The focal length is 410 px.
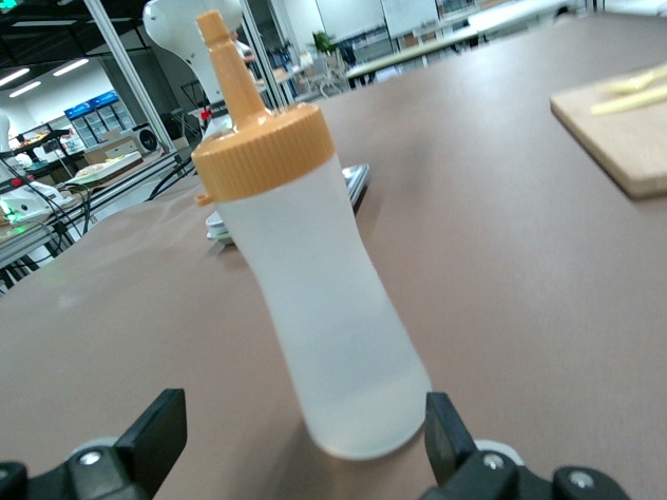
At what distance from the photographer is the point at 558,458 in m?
0.166

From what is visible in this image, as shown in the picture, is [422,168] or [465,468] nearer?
[465,468]

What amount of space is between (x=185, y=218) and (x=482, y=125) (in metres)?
0.510

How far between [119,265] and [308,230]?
0.553 m

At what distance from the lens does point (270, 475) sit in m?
0.205

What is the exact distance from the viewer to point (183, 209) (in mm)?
781

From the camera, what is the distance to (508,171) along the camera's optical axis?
0.435m

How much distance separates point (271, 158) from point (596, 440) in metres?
0.173

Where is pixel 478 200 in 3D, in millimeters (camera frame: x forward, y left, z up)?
(397, -142, 48)

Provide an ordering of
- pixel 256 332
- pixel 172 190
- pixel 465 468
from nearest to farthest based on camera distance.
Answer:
1. pixel 465 468
2. pixel 256 332
3. pixel 172 190

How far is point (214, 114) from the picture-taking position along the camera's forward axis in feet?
3.526

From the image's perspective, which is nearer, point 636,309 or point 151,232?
point 636,309

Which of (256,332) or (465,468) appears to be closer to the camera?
(465,468)

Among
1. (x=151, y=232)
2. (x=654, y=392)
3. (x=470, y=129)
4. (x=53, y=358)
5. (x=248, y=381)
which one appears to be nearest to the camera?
(x=654, y=392)

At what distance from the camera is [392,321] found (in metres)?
0.178

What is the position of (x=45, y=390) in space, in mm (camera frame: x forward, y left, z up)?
(358, 254, -124)

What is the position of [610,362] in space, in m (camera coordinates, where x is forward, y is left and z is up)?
(0.196, -0.135, -0.055)

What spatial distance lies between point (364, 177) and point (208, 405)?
1.137ft

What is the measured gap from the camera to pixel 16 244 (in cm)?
133.3

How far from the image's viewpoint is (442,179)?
0.474 m

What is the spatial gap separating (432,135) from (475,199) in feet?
0.925

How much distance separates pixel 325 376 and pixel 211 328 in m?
0.209

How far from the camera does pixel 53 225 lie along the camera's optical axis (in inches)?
56.33
